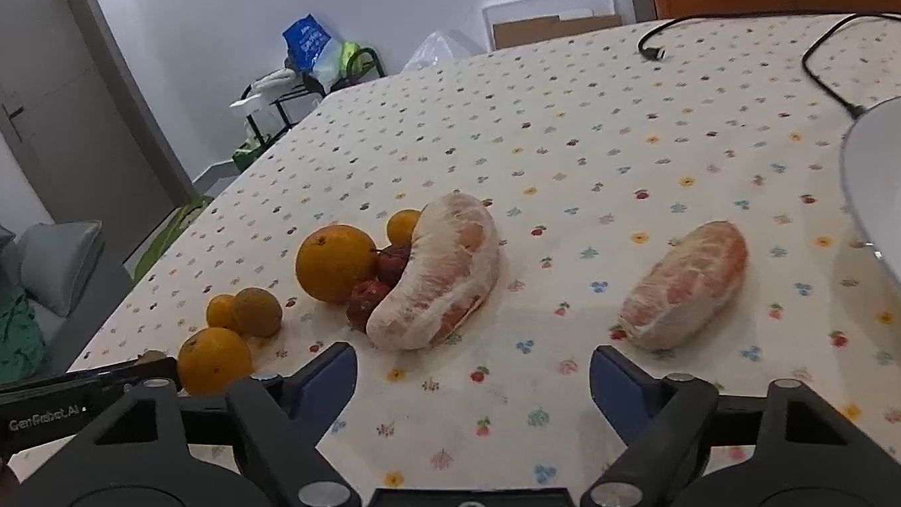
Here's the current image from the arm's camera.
(1) Which of the larger peeled segment @ x=441, y=283 and the flowered tablecloth @ x=525, y=139 is at the greater distance from the camera? Answer in a sentence.
Solution: That would be the flowered tablecloth.
(2) Estimate the larger peeled segment @ x=441, y=283's real width, not how big it looks in the image. Answer in a sentence.
Solution: I'd estimate 39 millimeters.
(3) I want to know how far the larger peeled segment @ x=441, y=283 is from the white plate @ x=891, y=219. Tell me briefly.
Solution: Roughly 200 millimeters in a straight line.
